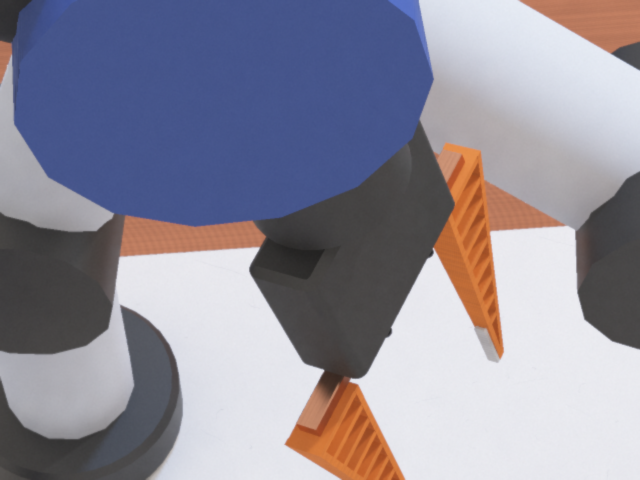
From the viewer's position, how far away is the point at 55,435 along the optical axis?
107.2 cm

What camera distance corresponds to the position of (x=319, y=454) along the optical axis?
0.655 metres

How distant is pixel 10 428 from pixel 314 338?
0.475 m

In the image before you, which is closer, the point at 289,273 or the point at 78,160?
the point at 78,160

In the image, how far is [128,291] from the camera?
3.850 ft

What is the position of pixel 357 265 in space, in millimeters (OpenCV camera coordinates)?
(12, 8, 632)

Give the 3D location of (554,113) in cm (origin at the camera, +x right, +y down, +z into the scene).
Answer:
(9.4, -5.1, 77.5)

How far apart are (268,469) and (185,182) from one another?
588 millimetres

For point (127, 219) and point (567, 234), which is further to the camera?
point (127, 219)

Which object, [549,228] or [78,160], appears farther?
[549,228]

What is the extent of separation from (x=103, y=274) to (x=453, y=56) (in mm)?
240

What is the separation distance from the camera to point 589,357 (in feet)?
3.741

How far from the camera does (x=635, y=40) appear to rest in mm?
1235

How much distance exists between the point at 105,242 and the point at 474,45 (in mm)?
246

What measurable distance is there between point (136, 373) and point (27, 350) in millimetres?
136

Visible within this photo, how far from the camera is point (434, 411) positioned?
112.1cm

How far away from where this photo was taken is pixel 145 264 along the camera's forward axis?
1185mm

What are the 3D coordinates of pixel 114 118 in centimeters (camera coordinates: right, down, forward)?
(-5.4, -3.2, 50.6)

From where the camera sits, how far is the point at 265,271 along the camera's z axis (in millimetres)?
620

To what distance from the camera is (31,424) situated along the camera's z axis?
1.072 m

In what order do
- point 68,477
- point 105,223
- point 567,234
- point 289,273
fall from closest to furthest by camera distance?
point 289,273 < point 105,223 < point 68,477 < point 567,234

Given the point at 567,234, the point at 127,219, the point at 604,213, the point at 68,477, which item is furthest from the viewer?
the point at 127,219

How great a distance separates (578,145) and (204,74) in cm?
31.3
